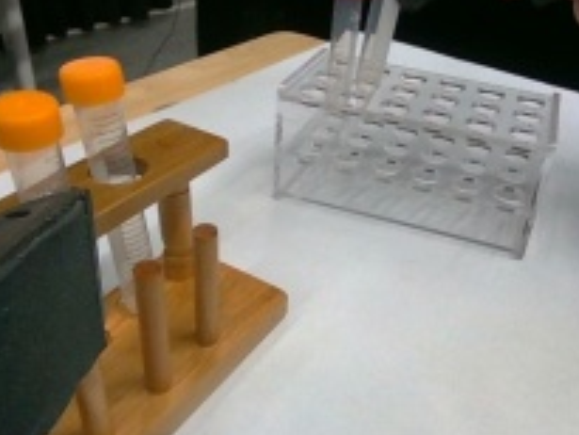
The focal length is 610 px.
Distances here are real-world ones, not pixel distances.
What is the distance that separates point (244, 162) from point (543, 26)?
81.3 cm

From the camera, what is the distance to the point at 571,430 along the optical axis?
0.246m

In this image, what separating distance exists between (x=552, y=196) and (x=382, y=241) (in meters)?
0.135

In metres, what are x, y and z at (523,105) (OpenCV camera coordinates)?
(0.138, -0.066, 0.349)

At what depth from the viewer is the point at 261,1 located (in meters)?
1.569

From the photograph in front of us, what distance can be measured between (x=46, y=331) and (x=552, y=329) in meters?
0.273

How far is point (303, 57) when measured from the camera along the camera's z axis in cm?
60.3

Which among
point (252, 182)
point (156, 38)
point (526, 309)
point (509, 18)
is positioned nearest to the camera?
point (526, 309)

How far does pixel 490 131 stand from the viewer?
1.056ft

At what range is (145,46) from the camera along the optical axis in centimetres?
234.0

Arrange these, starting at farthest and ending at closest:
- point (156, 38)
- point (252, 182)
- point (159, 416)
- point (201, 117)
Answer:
point (156, 38)
point (201, 117)
point (252, 182)
point (159, 416)

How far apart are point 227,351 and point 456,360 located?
10.4 centimetres

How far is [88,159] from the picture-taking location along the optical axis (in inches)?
9.15

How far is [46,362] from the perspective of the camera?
0.254 ft

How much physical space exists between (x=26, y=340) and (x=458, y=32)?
1198 mm

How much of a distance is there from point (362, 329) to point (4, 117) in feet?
0.590

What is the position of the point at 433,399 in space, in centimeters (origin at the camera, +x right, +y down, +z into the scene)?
(6.1, 7.7, 25.9)

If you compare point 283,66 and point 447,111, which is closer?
point 447,111

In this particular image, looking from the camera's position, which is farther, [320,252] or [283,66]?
[283,66]

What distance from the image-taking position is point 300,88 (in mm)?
351

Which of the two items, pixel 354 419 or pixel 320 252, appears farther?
pixel 320 252

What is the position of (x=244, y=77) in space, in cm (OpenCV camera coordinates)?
(-3.9, -12.5, 54.7)

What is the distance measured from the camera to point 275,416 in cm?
25.0
